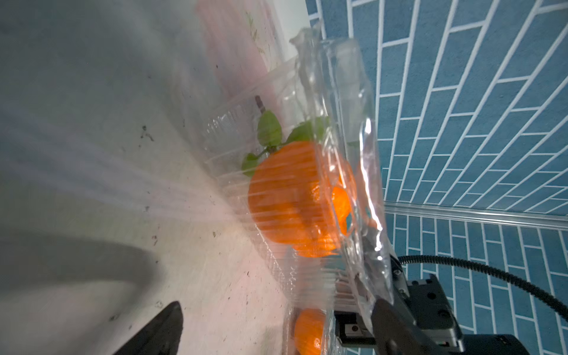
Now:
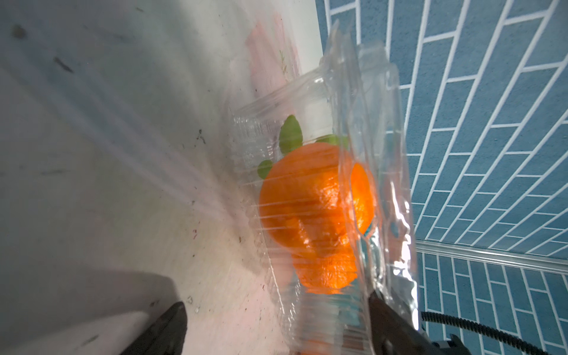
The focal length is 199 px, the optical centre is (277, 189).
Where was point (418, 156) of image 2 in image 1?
[417, 120]
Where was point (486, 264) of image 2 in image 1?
[483, 225]
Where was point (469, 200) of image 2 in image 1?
[469, 163]
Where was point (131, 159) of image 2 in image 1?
[51, 177]
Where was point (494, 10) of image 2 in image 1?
out of view
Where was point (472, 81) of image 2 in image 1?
[479, 29]
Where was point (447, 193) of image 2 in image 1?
[447, 156]
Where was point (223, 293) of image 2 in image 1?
[200, 289]
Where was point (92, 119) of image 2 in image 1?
out of view
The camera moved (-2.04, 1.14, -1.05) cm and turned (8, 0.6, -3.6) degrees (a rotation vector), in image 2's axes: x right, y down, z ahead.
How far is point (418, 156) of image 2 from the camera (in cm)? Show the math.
Same point in image 1: (417, 120)
Lens distortion: small
Without the rotation = (417, 120) rotated by (-8, -0.6, 3.6) degrees = (412, 159)
Parallax in x = 412 - 418 = -6 px, too small to triangulate
Estimated depth ≈ 43.9 cm
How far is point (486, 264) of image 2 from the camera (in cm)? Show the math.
Same point in image 1: (483, 225)
Lens distortion: small
Without the rotation = (483, 225) rotated by (-8, -0.6, 3.6) degrees = (483, 267)
Parallax in x = 483 - 486 = -3 px, too small to triangulate
Estimated depth ≈ 63.8 cm
